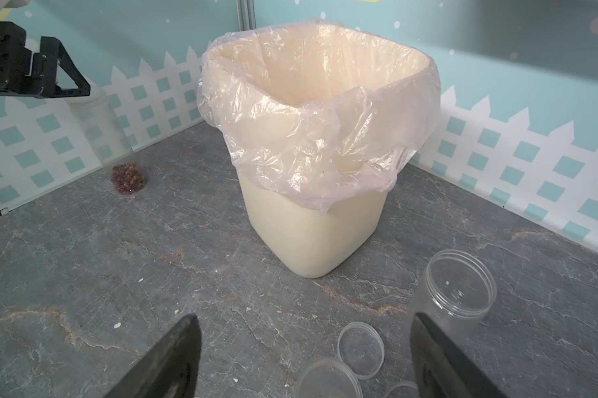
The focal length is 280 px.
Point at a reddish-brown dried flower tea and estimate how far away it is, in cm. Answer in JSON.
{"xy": [128, 179], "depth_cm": 52.4}
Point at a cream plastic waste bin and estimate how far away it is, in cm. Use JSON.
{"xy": [315, 239], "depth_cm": 33.1}
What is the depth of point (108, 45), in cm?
57.8
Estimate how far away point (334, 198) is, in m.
0.231
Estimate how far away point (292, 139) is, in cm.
21.4
